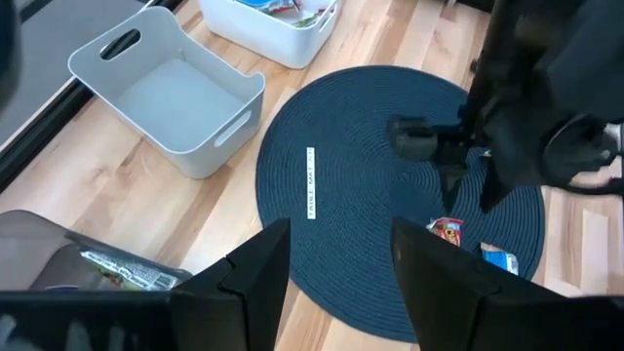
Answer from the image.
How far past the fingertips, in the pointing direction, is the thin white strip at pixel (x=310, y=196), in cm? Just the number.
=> 26.7
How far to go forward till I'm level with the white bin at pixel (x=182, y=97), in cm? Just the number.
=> 35.0
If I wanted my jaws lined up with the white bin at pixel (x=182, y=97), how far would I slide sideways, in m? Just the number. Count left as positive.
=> +0.193
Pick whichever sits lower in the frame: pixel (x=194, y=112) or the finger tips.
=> the finger tips
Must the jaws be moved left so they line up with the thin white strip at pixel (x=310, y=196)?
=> yes
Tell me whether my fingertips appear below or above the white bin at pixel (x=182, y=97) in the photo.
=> below
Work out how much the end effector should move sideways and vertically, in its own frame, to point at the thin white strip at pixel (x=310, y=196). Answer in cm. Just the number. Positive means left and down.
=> +1.6, +10.0
